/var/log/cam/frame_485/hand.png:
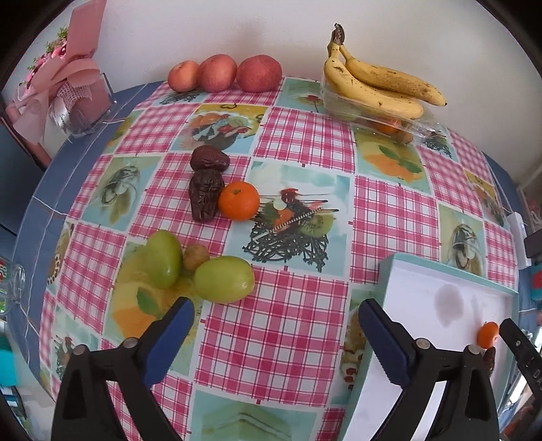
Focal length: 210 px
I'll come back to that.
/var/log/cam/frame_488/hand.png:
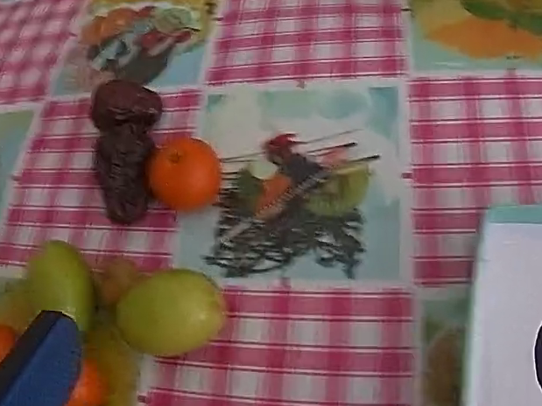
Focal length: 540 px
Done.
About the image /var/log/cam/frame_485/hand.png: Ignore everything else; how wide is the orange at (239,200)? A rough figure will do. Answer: about 40 mm
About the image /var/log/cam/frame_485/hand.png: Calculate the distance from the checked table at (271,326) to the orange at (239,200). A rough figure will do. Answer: about 116 mm
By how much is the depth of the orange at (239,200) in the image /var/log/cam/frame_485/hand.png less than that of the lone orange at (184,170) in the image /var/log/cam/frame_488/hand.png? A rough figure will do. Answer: 83 mm
